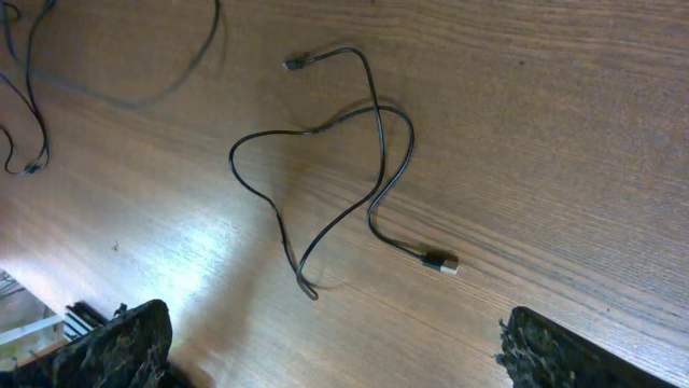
how much further forward from fingertips to the small plug seen at (438,259)
1. 0.043 meters
2. 0.374 meters
3. 0.088 meters
4. 0.182 meters
=> 4
how far sideways is the small plug seen at (438,259) from the tool tip
1. left 0.083 meters
2. right 0.083 meters
=> 2
